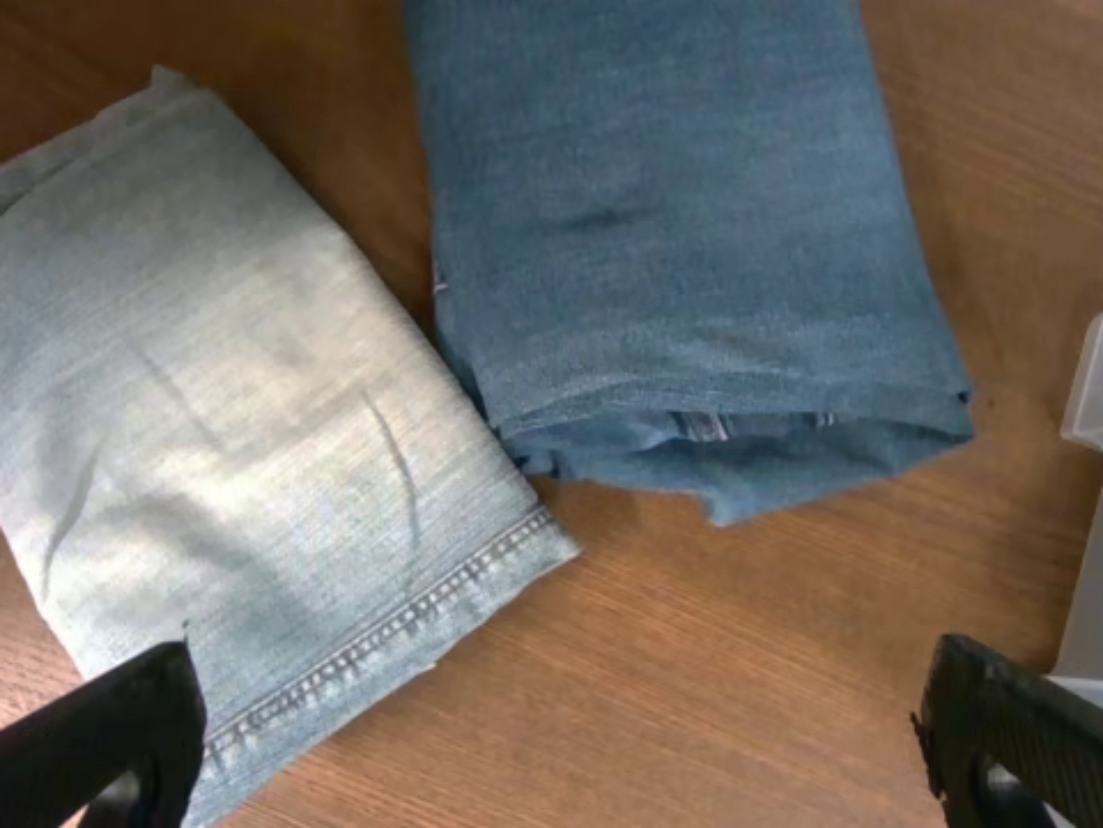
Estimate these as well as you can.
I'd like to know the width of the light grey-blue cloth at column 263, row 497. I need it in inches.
6.2 in
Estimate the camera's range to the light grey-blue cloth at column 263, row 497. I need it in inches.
10.5 in
